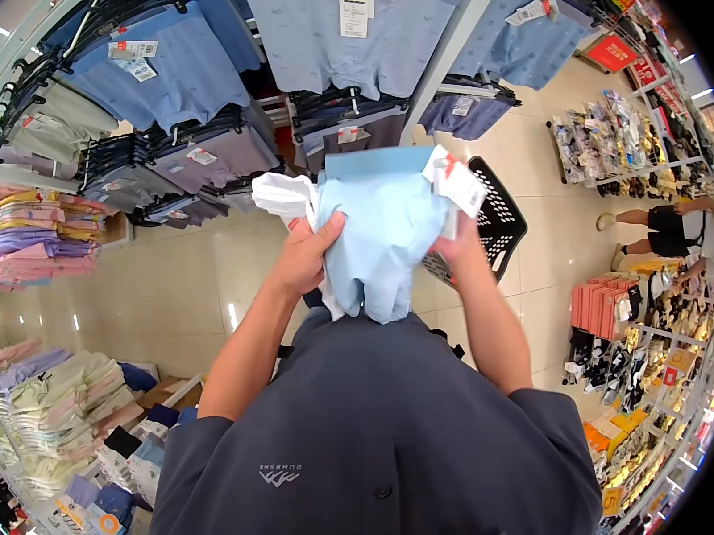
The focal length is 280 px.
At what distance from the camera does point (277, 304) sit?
33.2 centimetres

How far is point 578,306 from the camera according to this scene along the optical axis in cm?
145.3

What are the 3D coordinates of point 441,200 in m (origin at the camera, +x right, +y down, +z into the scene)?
(0.102, -0.079, 0.309)

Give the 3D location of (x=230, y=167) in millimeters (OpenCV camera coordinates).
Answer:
(-379, -307, 735)

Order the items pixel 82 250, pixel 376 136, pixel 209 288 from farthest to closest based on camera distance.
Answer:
pixel 209 288 → pixel 82 250 → pixel 376 136

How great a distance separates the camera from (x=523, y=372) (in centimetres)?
31.9

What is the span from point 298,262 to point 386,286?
0.114m

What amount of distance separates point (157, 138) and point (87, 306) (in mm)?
1450

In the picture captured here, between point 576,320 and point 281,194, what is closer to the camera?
point 281,194

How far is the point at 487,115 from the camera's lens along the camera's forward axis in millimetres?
697

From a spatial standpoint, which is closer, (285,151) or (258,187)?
(258,187)

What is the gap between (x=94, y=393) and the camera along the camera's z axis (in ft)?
2.148

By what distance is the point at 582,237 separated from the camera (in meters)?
1.439

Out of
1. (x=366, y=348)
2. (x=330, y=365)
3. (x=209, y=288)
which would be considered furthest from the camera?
(x=209, y=288)

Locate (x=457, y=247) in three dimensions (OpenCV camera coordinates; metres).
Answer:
(0.142, -0.027, 0.371)

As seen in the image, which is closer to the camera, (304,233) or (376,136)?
(304,233)

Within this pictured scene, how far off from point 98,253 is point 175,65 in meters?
1.076

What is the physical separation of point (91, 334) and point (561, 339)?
3166mm

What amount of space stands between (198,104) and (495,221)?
1202mm

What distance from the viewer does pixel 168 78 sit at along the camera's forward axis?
12.64 inches

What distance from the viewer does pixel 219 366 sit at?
312 millimetres

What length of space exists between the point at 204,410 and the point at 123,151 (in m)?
0.721

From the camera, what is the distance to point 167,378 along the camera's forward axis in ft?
4.333
